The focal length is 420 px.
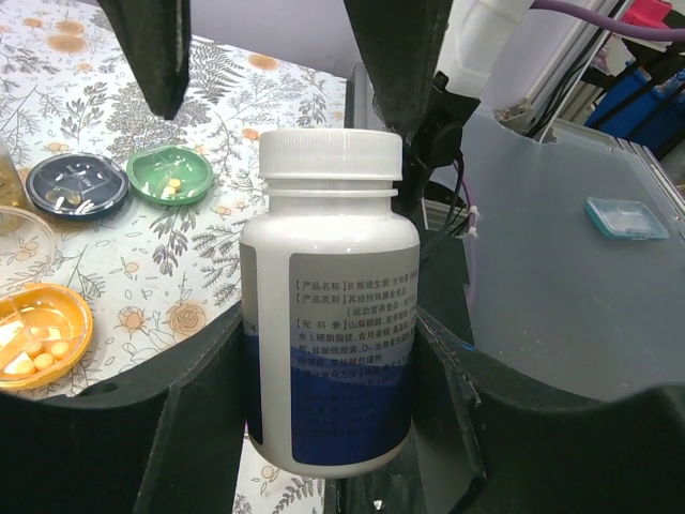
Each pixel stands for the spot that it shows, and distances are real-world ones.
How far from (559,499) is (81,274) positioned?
34.6cm

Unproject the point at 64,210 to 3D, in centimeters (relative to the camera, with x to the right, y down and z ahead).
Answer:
(-21.3, -4.0, 32.8)

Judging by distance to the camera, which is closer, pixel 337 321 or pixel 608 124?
pixel 337 321

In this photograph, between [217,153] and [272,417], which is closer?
[272,417]

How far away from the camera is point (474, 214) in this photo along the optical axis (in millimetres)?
494

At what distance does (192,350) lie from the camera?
97 millimetres

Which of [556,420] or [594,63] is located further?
[594,63]

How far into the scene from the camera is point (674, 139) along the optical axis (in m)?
2.108

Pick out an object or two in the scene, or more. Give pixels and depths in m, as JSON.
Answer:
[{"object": "white plastic pill bottle", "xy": [330, 268], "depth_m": 0.096}]

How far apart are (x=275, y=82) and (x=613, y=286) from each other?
1.623 ft

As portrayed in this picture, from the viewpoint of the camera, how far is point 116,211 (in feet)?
1.184

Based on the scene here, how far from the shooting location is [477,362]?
0.089m

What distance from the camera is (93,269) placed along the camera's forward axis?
0.322m

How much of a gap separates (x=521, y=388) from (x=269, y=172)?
0.072 metres

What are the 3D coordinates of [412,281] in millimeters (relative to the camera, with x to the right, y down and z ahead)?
(20, 5, 109)

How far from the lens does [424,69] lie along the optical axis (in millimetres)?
125

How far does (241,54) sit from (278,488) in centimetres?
55.3

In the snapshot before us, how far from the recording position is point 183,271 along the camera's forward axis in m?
0.343
